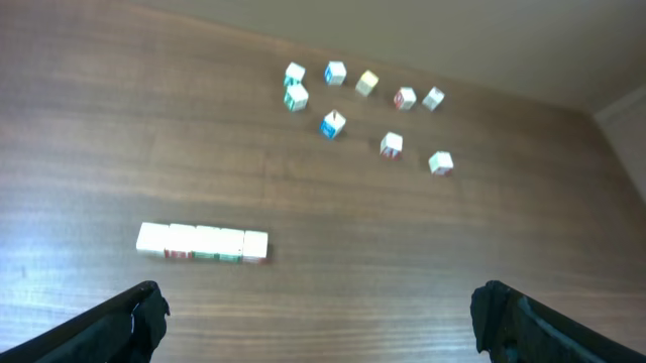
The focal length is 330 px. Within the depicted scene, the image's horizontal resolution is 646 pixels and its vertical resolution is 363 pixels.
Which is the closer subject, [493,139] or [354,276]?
[354,276]

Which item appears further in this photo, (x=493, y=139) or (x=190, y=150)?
(x=493, y=139)

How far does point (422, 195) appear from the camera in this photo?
0.59 metres

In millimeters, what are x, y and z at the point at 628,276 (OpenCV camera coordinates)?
(620, 192, 659)

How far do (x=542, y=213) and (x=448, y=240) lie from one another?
265mm

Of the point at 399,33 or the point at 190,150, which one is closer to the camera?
the point at 190,150

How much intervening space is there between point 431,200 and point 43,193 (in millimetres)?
567

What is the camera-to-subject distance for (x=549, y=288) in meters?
0.58

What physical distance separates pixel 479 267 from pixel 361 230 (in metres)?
0.22

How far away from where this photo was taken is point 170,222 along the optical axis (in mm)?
425

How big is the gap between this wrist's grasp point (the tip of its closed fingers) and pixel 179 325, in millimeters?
350

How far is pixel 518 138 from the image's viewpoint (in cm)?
76.3

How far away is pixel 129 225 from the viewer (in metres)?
0.41

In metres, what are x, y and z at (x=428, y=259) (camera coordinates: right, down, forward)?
(0.168, 0.124, 0.525)

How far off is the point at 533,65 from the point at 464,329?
63.3cm

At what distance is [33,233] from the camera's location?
1.217 ft

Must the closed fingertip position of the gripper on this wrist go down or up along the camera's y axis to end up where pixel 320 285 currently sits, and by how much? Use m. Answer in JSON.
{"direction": "down", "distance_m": 0.108}

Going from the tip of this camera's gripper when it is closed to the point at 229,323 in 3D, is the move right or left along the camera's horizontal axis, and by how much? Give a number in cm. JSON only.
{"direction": "left", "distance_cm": 11.2}

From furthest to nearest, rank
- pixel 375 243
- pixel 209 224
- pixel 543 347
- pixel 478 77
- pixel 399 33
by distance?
pixel 478 77 → pixel 399 33 → pixel 375 243 → pixel 209 224 → pixel 543 347

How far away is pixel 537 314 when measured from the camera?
0.07 meters

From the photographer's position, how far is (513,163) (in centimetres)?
71.4

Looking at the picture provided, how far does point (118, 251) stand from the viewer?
39.0 cm

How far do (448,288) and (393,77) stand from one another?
453 millimetres

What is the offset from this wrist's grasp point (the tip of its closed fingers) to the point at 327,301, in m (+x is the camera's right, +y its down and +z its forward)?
(0.006, 0.128, 0.347)

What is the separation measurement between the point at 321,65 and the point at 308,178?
0.890ft

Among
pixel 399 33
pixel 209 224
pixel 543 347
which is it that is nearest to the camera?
pixel 543 347

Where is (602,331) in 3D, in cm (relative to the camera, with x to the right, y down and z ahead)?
(49.0, 26.2, 57.0)
